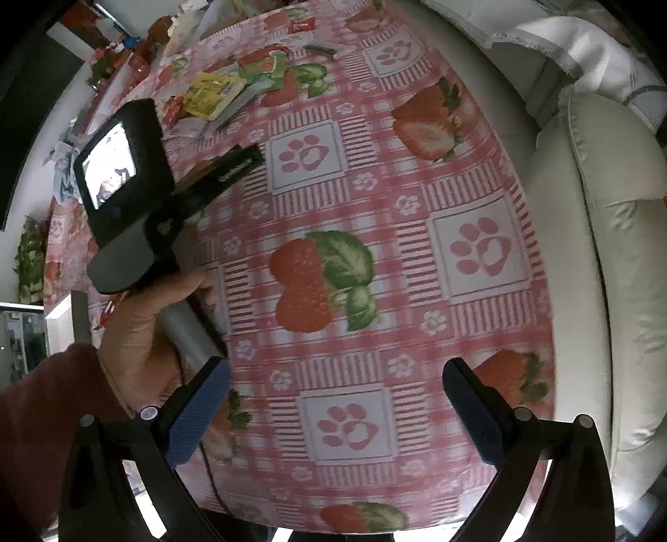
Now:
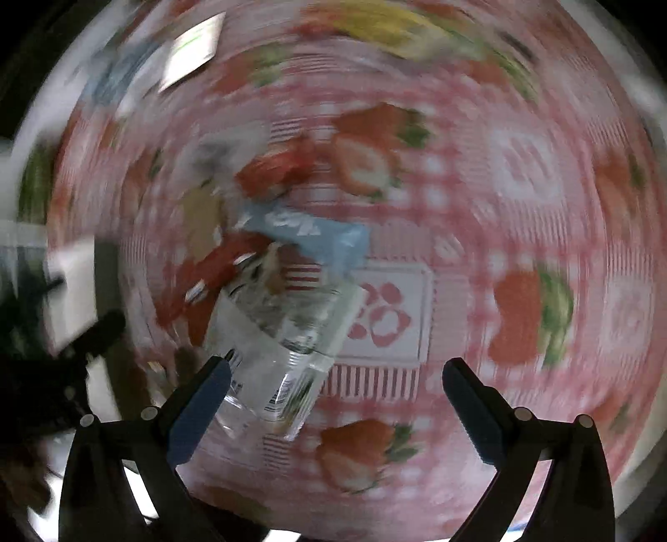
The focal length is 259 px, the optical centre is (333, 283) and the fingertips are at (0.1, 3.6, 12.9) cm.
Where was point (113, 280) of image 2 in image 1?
[85, 317]
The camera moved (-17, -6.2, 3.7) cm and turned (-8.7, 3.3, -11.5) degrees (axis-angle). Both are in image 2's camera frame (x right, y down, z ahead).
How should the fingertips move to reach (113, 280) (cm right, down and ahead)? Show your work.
Match in image 1: (85, 317)
Lens distortion: too large to triangulate
Estimated depth: about 19.7 cm
Right of the camera: about -23.1 cm
Down from the camera: about -0.3 cm
From the fingertips = (right, down, depth) - fingertips = (-23.1, -0.3, 19.7) - (0.1, 3.6, 12.9) = (-23.2, -3.9, 6.8) cm
Between the fingers? no
